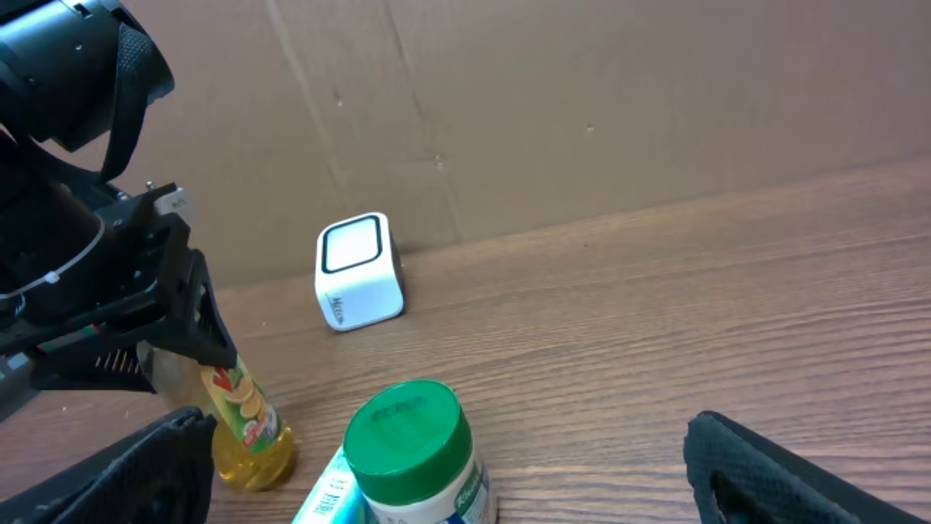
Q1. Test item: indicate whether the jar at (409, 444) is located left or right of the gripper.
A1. left

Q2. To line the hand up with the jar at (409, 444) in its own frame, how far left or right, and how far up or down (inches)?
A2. 1.1 inches left; 4.4 inches down

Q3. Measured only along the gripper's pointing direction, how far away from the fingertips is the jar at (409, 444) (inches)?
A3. 4.1 inches

